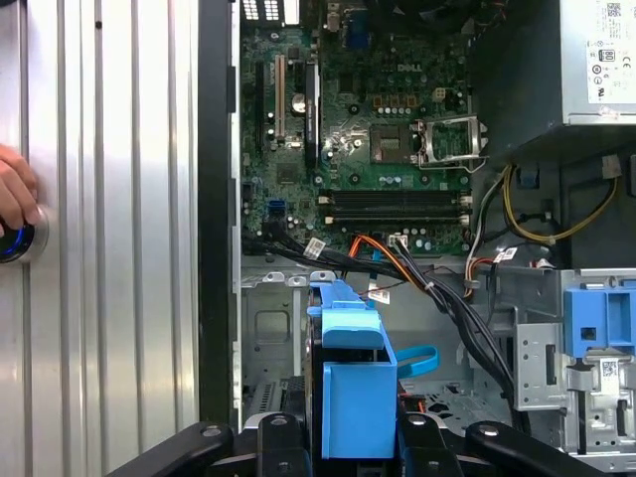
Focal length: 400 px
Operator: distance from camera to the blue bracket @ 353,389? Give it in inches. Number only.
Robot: 4
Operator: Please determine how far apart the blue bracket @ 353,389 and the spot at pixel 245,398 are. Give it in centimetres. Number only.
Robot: 30
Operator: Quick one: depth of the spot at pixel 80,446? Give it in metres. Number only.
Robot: 0.42
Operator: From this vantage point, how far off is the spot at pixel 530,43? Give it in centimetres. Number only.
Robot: 32
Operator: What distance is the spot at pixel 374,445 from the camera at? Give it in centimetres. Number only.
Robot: 11
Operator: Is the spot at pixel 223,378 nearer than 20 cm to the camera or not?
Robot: no
